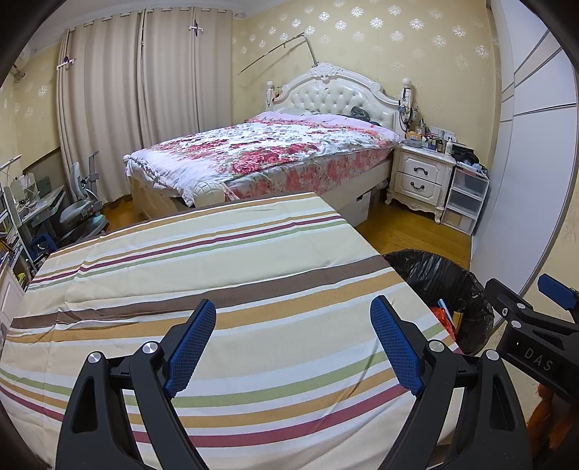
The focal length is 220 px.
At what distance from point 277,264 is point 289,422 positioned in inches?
8.10

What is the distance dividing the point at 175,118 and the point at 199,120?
1.184 ft

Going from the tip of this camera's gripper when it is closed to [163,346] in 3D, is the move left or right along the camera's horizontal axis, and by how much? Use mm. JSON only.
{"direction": "left", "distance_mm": 51}

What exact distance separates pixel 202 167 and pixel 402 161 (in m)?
1.557

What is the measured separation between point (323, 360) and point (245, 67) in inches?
139.76

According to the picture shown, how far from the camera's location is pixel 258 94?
2675mm

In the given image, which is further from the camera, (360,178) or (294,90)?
(294,90)

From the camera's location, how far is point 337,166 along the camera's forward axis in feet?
3.495

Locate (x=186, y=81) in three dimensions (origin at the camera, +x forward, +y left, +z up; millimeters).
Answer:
(2061, 1380, 2101)

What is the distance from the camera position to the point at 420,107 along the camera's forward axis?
1.555 meters

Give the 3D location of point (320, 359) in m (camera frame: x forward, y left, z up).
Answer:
(0.191, -0.026, -0.112)

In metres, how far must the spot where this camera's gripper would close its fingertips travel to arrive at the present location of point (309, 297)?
0.130

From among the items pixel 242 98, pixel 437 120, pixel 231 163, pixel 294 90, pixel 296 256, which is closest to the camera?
pixel 296 256

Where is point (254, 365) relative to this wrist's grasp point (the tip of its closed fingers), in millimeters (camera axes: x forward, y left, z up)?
(56, 36, -82)

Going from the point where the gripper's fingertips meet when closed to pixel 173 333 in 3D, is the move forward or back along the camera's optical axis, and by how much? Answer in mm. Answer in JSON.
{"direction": "back", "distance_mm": 53}

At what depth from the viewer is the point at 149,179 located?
877 mm

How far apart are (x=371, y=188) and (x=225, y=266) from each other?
149.2 cm

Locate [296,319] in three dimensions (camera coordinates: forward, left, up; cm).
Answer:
(23.1, -0.5, -8.3)

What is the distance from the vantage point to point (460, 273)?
37.7cm

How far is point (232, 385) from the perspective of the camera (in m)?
0.168

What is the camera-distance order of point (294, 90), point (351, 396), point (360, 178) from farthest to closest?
point (294, 90) > point (360, 178) > point (351, 396)

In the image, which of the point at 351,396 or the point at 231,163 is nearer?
the point at 351,396

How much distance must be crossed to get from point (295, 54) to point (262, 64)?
605 millimetres

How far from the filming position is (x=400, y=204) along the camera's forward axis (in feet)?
6.149

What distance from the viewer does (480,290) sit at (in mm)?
314

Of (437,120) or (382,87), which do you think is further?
(382,87)

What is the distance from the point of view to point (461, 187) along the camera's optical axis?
1.367m
